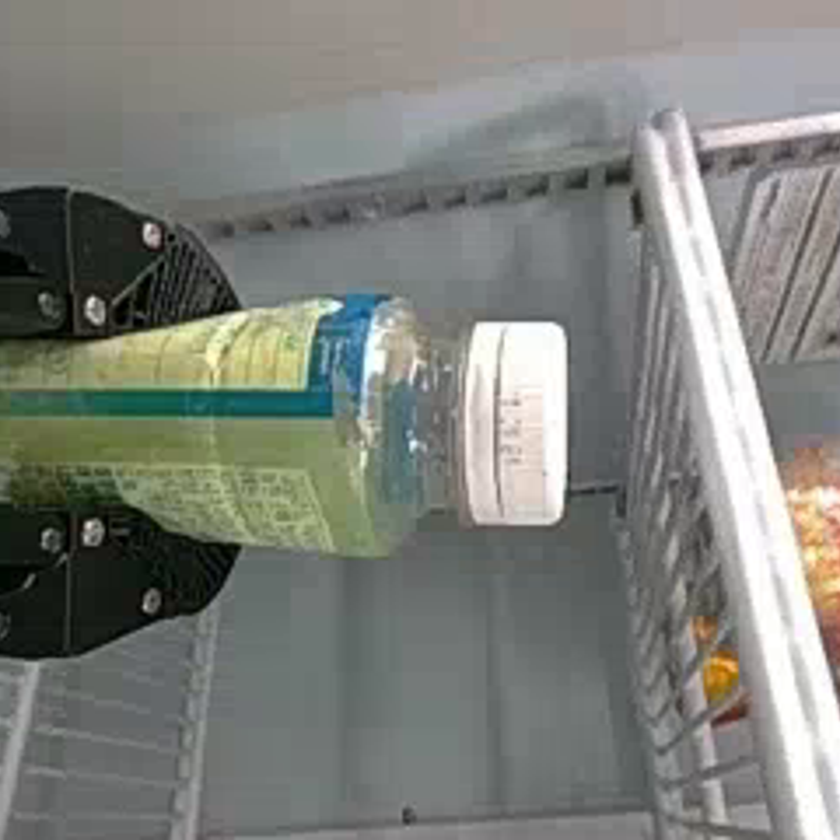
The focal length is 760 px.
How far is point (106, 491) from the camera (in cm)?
14.7
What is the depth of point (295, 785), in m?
0.475
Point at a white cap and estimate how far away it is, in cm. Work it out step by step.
Position in the image: (516, 379)
Opposite edges: (514, 323), (514, 523)
Size in pixels = 523 − 323 = 200 px
Real size ≈ 3.8 cm
Distance from the camera = focal length × real size ÷ size in pixels = 760 × 3.8 ÷ 200 = 14.4 cm
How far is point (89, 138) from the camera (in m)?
0.237
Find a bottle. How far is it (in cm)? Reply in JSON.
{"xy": [306, 421], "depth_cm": 13.3}
